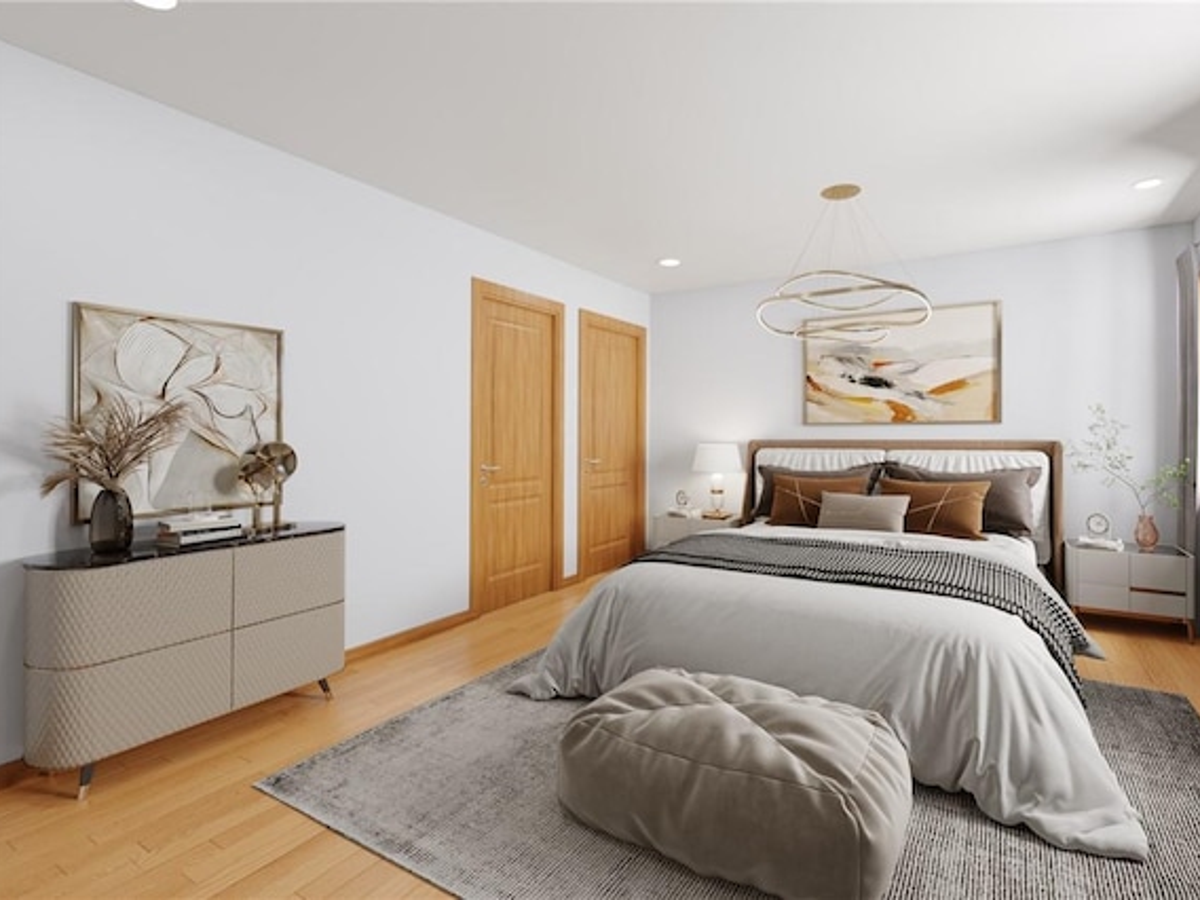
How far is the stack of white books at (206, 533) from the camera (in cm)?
252.3
